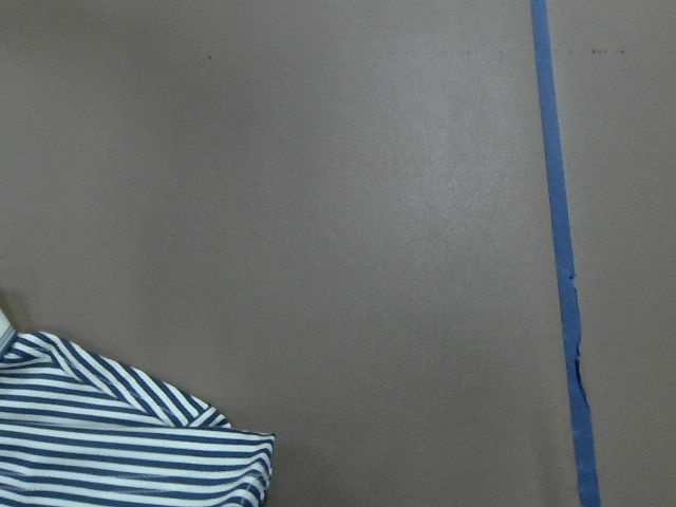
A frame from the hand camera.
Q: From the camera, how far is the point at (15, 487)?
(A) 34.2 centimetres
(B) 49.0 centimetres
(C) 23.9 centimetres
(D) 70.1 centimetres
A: C
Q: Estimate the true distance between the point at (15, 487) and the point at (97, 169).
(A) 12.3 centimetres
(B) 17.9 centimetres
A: B
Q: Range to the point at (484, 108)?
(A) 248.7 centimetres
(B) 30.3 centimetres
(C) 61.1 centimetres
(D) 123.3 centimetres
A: B
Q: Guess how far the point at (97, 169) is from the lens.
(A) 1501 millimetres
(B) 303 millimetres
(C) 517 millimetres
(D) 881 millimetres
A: B
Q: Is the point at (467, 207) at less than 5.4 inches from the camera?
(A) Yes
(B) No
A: B
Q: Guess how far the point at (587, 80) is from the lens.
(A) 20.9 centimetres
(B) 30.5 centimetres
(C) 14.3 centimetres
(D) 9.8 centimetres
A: B
